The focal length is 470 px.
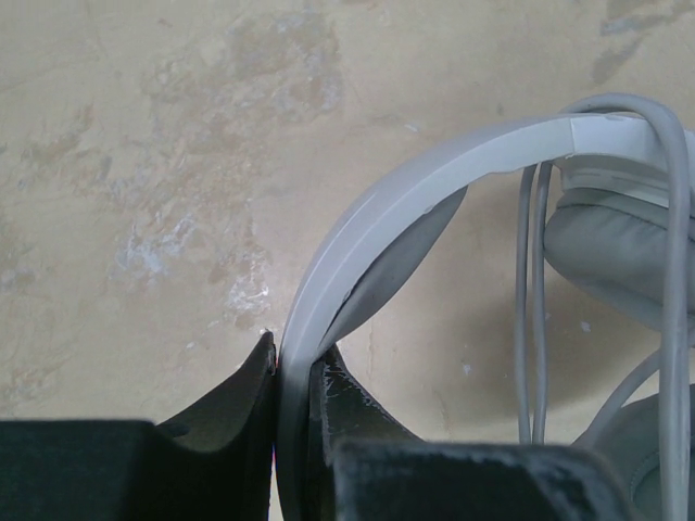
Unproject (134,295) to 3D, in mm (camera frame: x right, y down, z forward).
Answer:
(-153, 25, 327)

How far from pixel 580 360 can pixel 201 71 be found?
1.008 ft

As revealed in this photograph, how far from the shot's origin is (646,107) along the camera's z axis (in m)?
0.120

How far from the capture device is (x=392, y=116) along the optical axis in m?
0.296

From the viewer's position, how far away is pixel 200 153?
32.0cm

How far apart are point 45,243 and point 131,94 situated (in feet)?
0.428

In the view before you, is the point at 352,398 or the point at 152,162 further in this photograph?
the point at 152,162

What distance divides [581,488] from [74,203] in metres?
0.381

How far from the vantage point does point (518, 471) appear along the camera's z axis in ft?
0.108

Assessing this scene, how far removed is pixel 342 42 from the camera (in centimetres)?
30.3

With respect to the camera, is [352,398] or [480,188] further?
[480,188]

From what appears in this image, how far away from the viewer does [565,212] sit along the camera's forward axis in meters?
0.148

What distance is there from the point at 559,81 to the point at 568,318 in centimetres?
13.9

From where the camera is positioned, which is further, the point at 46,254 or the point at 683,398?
the point at 46,254

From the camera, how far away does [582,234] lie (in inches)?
5.60

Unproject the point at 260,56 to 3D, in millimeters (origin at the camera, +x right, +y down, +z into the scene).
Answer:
(-60, -138, 314)

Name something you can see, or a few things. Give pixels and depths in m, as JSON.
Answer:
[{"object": "ear cups", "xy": [643, 250], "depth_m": 0.130}]

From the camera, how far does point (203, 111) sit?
1.052ft
